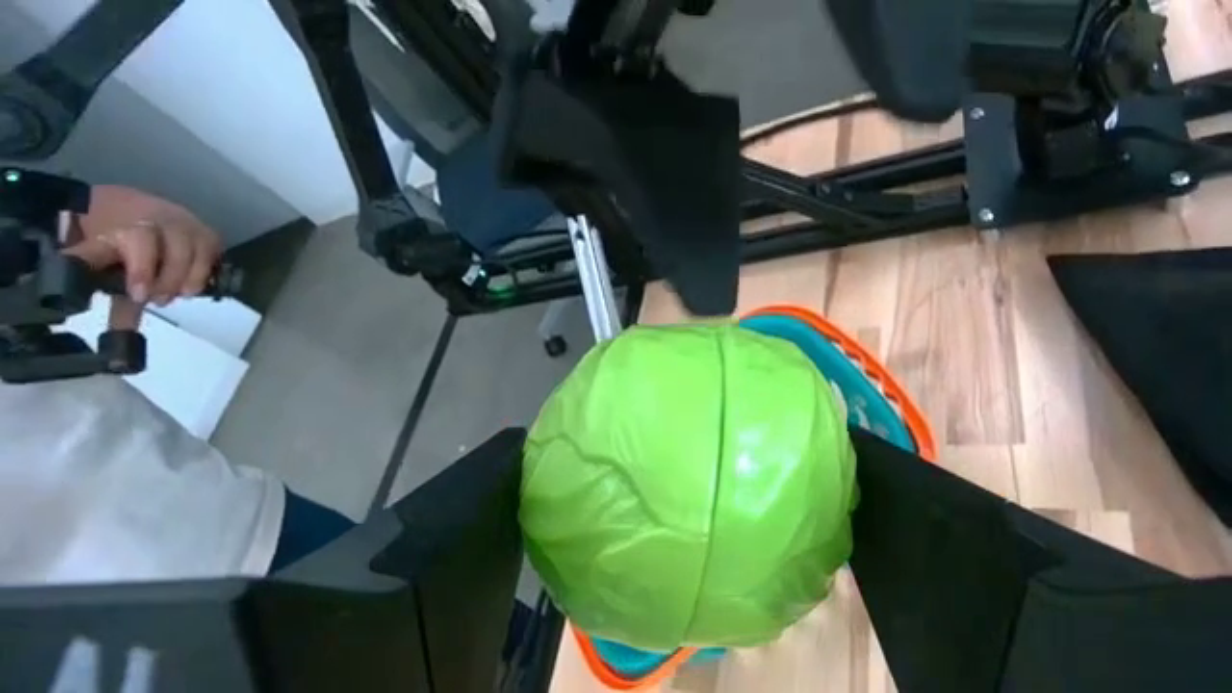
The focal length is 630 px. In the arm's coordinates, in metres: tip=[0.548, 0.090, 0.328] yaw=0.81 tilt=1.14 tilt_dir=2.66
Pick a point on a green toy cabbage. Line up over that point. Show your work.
Green toy cabbage: pixel (692, 484)
Spot straight below the gripper: (686, 453)
Error right in the picture ≈ 0.009 m
Error up in the picture ≈ -0.016 m
Picture right, in the arm's axes = (cos(yaw), sin(yaw)) = (cos(0.81), sin(0.81)) = (0.689, 0.724)
Picture up, in the arm's axes = (-sin(yaw), cos(yaw)) = (-0.724, 0.689)
Move = error right × picture right + error up × picture up = 0.009 × (0.689, 0.724) + (-0.016) × (-0.724, 0.689) = (0.018, -0.005) m
Goal = tip + move = (0.548, 0.090) + (0.018, -0.005) = (0.566, 0.085) m
Distance to move = √(0.018² + (-0.005)²) = 0.019 m
Lined up before moving (within 0.02 m)? 0.019 < 0.02, so yes
